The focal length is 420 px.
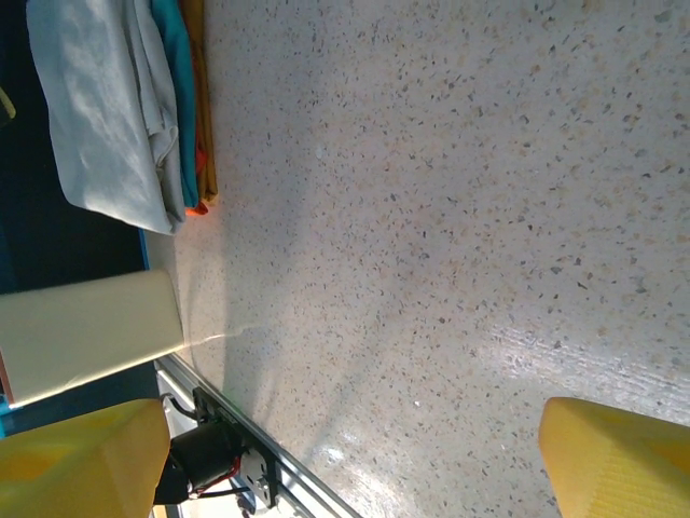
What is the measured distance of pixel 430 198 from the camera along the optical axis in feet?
0.725

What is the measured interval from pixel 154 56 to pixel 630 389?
0.381 meters

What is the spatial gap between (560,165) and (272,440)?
0.384 meters

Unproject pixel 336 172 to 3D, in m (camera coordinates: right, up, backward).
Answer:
(-0.006, 0.059, -0.274)

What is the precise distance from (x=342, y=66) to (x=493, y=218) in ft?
0.434

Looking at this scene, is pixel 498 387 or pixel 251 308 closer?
pixel 498 387

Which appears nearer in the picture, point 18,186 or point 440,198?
point 440,198

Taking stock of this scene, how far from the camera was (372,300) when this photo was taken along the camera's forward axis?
0.273 meters

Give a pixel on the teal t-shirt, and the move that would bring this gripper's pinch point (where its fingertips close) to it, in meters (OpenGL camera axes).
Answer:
(178, 86), offset (-0.145, 0.185, -0.265)

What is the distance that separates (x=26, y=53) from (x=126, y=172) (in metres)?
0.375

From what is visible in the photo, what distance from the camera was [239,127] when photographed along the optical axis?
35.8 centimetres

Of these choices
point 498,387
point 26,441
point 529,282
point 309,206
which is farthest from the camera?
point 309,206

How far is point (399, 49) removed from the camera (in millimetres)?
218

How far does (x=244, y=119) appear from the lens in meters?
0.350

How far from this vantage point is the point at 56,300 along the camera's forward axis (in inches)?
19.57

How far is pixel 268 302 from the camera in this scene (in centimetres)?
37.9

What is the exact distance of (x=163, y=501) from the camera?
42.9 cm

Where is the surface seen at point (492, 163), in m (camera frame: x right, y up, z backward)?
(0.066, 0.045, -0.191)
